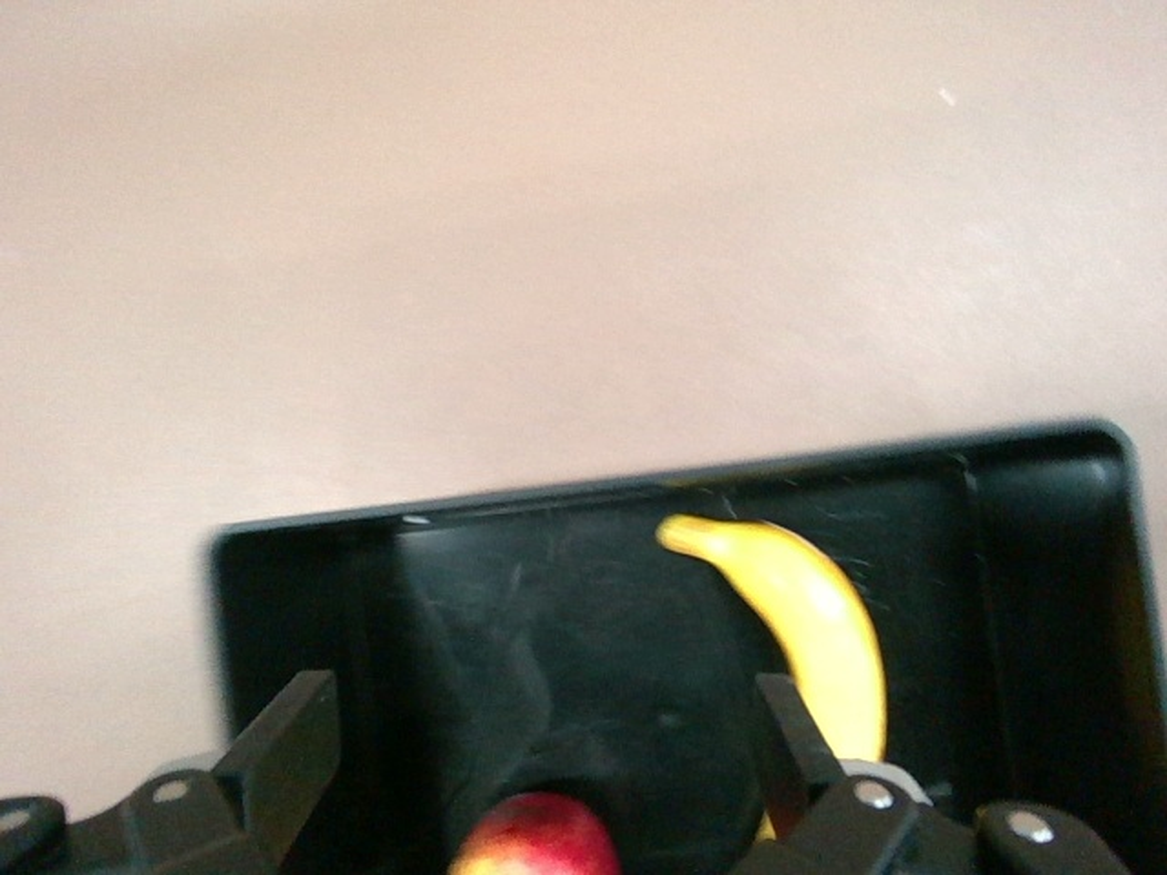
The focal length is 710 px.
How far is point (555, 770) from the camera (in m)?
0.334
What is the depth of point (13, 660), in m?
0.370
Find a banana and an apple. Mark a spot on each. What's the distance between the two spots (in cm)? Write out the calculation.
Banana: at (792, 584), depth ≈ 29.1 cm
Apple: at (537, 833), depth ≈ 28.7 cm
Offset in the image plane ≈ 14.6 cm
Depth offset = 29.1 − 28.7 = 0.4 cm
Total distance = √(offset in the image plane² + depth offset²) = √(14.6² + 0.4²) = 14.6 cm
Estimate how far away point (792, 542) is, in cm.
29.9
